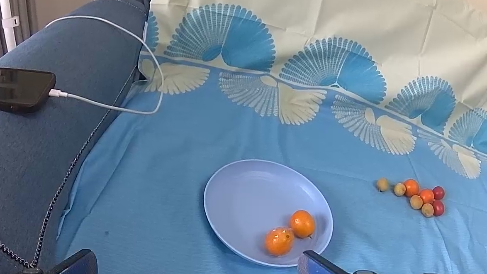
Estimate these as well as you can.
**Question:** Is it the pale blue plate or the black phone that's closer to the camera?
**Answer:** the black phone

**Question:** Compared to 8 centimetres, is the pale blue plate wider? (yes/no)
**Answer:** yes

